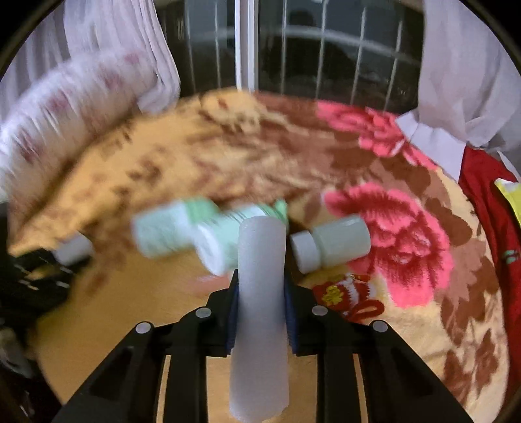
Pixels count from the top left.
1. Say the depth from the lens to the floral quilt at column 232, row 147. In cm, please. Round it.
31 cm
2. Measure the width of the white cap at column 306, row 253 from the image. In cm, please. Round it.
2 cm
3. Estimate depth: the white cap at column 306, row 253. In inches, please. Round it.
7 in
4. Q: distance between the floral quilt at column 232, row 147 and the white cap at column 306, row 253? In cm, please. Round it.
23 cm
